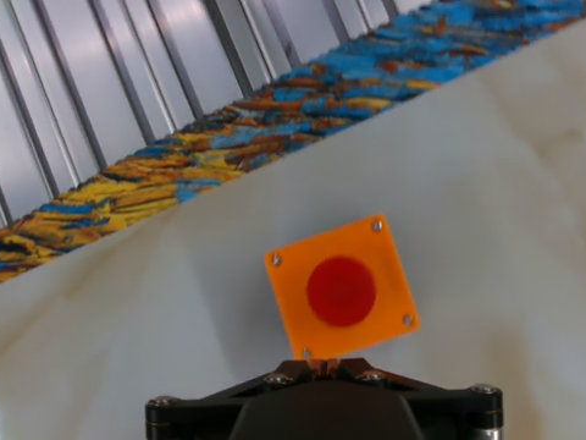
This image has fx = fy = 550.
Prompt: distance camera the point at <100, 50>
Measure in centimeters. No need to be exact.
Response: Approximately 43 centimeters.

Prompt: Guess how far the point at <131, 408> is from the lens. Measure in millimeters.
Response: Approximately 404 millimeters.

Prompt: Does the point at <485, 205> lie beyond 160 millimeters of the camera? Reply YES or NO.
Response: YES.

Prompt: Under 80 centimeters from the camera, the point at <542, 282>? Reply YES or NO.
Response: YES.

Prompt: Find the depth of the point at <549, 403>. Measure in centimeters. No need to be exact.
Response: Approximately 38 centimeters.

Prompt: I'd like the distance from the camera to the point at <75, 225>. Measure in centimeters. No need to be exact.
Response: Approximately 42 centimeters.

